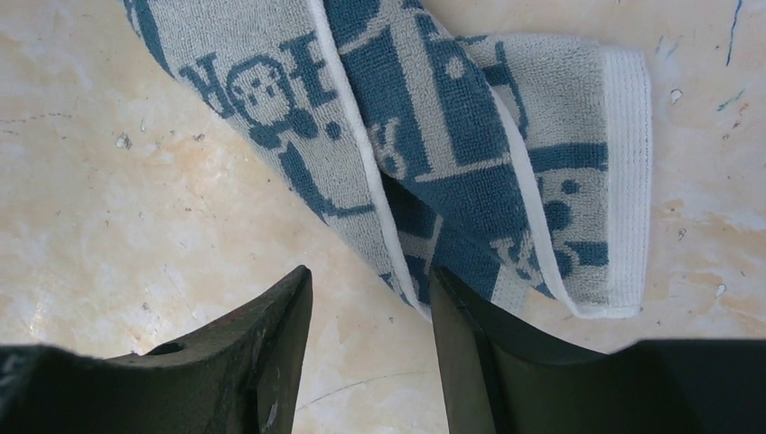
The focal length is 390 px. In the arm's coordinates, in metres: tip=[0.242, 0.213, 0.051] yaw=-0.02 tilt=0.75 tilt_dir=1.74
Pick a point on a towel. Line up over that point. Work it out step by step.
Towel: at (458, 145)
Where the gripper would land: (380, 262)
Error right in the image ≈ 0.030 m
Error up in the image ≈ 0.049 m
Image right, in the arm's axes = (cos(yaw), sin(yaw)) = (cos(-0.02), sin(-0.02)) = (1.000, -0.020)
Image up, in the arm's axes = (-sin(yaw), cos(yaw)) = (0.020, 1.000)
Move = error right × image right + error up × image up = 0.030 × (1.000, -0.020) + 0.049 × (0.020, 1.000) = (0.031, 0.048) m
Target = tip + move = (0.242, 0.213) + (0.031, 0.048) = (0.273, 0.261) m
Distance to move = √(0.031² + 0.048²) = 0.057 m
Already lined up (within 0.02 m)? 0.057 ≥ 0.02, so no
